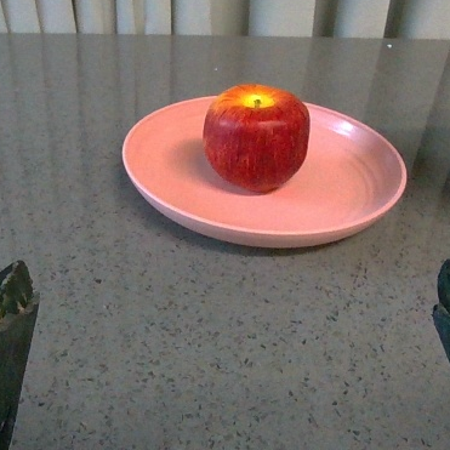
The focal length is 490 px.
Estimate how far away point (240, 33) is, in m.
0.750
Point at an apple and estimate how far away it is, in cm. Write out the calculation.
Pixel: (257, 123)
Endpoints: (204, 127), (307, 148)
Span in pixels = √((307 − 204)² + (148 − 127)²) = 105 px
True span ≈ 6.9 cm
Distance from the camera = focal length × true span / span in pixels = 490 × 6.9 / 105 = 32.2 cm
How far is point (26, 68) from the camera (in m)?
0.577
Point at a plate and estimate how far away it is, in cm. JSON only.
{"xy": [351, 177], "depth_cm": 35.1}
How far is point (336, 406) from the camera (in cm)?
20.0
